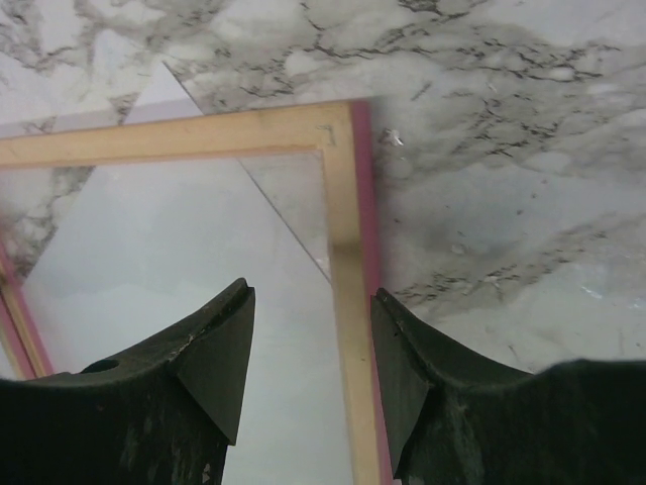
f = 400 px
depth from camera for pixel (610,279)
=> 0.145 m
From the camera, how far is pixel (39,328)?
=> 0.340 m
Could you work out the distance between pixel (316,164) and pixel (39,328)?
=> 0.314 m
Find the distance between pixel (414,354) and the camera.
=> 0.085 m
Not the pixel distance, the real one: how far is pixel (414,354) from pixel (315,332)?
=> 0.132 m
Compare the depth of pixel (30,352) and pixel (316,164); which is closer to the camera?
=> pixel (316,164)
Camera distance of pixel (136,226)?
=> 0.241 m
